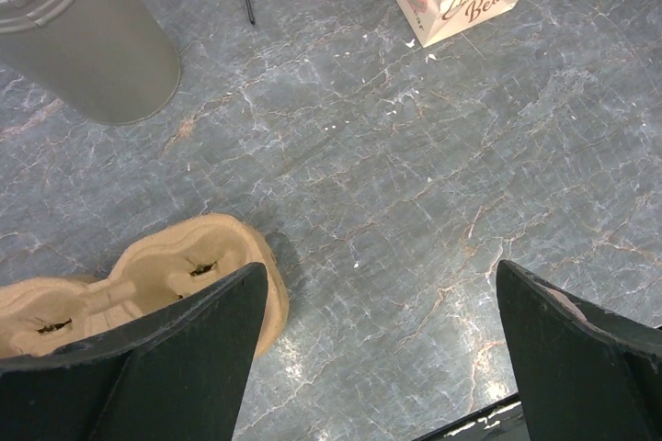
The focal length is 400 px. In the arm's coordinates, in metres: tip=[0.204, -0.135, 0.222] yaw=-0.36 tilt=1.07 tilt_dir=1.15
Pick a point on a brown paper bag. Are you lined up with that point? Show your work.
Brown paper bag: pixel (448, 20)
Going straight down, the gripper lands at: (356, 285)
Error right in the image: about 0.083 m
Error up in the image: about 0.245 m
Image right, in the arm's axes = (cos(yaw), sin(yaw)) = (cos(-0.36), sin(-0.36)) = (0.936, -0.352)
Image up, in the arm's axes = (-sin(yaw), cos(yaw)) = (0.352, 0.936)
Move = error right * image right + error up * image up = 0.083 * (0.936, -0.352) + 0.245 * (0.352, 0.936) = (0.164, 0.200) m
Goal = tip + move = (0.204, -0.135) + (0.164, 0.200) = (0.368, 0.065) m
Distance to move = sqrt(0.164^2 + 0.200^2) = 0.259 m
Lined up (within 0.02 m)? 0.259 >= 0.02, so no
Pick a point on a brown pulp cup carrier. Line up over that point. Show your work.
Brown pulp cup carrier: pixel (50, 311)
Going straight down, the gripper lands at: (356, 285)
Error right in the image: about -0.214 m
Error up in the image: about -0.019 m
Image right, in the arm's axes = (cos(yaw), sin(yaw)) = (cos(-0.36), sin(-0.36)) = (0.936, -0.352)
Image up, in the arm's axes = (-sin(yaw), cos(yaw)) = (0.352, 0.936)
Move = error right * image right + error up * image up = -0.214 * (0.936, -0.352) + (-0.019) * (0.352, 0.936) = (-0.207, 0.058) m
Goal = tip + move = (0.204, -0.135) + (-0.207, 0.058) = (-0.003, -0.077) m
Distance to move = sqrt((-0.207)^2 + 0.058^2) = 0.215 m
Lined up already (within 0.02 m)? 0.215 >= 0.02, so no
